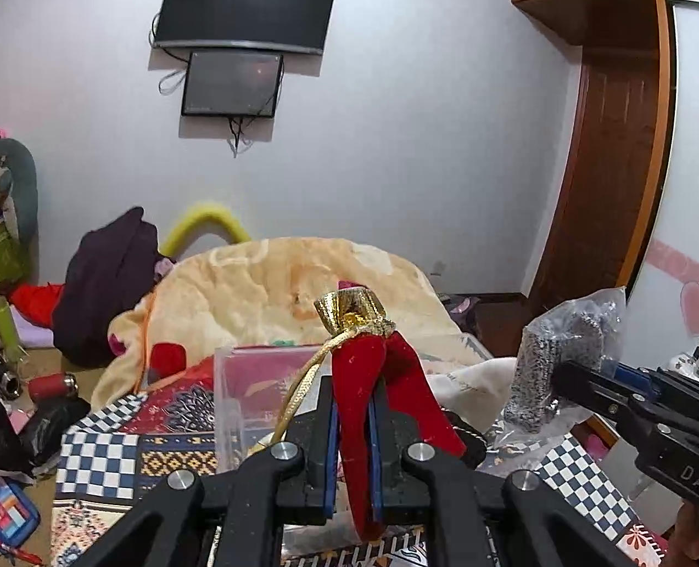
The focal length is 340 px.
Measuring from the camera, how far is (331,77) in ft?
4.32

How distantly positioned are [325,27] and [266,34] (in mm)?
258

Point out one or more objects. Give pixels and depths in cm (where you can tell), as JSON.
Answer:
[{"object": "red velvet pouch", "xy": [360, 386], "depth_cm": 10.0}, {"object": "yellow blanket", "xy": [267, 287], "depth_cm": 75.5}, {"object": "wooden door", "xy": [607, 166], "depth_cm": 156.6}, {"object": "clear plastic bin", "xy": [245, 391]}, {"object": "patterned cloth", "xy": [96, 457], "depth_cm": 20.5}]

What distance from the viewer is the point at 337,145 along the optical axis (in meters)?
1.48

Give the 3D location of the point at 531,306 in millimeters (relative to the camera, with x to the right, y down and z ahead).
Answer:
(1363, 157, 2263)

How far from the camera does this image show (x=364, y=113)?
1443 mm

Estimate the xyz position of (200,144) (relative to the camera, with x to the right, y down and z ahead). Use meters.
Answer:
(-0.639, -0.605, 1.267)

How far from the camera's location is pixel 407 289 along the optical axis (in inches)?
34.47

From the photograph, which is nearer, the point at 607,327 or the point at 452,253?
the point at 607,327

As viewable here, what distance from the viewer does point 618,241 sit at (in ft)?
5.04

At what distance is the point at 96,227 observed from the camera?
1.22 metres

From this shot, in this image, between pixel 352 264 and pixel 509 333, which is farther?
pixel 509 333

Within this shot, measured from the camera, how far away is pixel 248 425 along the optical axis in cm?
28.2

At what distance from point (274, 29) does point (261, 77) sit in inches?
9.19

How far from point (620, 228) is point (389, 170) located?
143.7 centimetres

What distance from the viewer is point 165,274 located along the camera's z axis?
780 mm

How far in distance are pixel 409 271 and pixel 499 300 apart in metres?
1.65

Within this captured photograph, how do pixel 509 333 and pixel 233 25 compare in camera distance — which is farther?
pixel 509 333
